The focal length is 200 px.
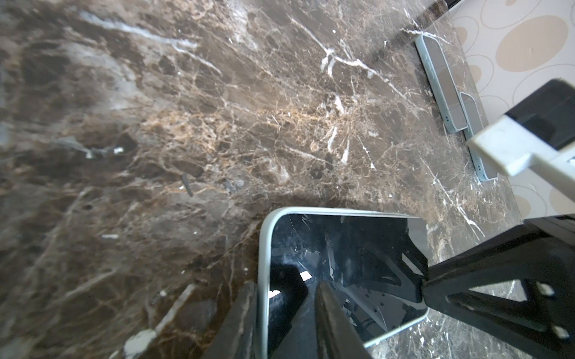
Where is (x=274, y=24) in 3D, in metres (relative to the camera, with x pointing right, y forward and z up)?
(-0.008, 0.152, 0.109)

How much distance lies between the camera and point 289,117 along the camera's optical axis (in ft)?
0.456

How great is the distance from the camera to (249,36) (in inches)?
5.36

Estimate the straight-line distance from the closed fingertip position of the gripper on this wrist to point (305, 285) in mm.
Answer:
18

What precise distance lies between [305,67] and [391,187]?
12.5 centimetres

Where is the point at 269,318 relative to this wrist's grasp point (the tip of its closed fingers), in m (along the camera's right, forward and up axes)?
(-0.007, 0.000, -0.010)

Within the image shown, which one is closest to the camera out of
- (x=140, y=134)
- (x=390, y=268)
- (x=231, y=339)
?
(x=231, y=339)

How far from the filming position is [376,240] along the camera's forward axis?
13.9 centimetres

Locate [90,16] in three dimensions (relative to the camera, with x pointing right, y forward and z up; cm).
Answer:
(-8.6, 8.9, 6.8)

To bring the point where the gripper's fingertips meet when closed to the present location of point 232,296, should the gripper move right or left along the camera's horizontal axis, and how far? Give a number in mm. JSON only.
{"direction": "left", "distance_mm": 24}

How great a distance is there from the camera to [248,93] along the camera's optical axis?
0.410 feet

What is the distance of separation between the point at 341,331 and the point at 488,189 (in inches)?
17.26

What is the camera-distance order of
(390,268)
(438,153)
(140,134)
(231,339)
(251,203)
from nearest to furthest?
(231,339) → (140,134) → (251,203) → (390,268) → (438,153)

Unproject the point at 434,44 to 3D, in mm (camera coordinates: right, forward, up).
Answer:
(247, 331, 207)

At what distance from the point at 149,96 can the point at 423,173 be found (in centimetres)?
26.0

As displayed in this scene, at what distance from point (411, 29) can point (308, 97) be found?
29.8cm

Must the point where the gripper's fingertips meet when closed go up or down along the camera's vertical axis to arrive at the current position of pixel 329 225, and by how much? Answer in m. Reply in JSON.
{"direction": "up", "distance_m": 0.025}

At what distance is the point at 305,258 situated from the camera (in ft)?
0.360

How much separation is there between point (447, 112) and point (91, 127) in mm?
390

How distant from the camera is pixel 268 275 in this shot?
0.098 meters

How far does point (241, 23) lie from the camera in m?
0.135

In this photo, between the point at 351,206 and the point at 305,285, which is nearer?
the point at 305,285

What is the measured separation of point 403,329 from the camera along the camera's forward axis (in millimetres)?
139

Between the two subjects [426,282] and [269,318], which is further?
[426,282]

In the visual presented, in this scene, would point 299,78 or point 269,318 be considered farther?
point 299,78

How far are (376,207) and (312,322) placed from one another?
0.101 m

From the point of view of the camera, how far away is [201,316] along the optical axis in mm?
86
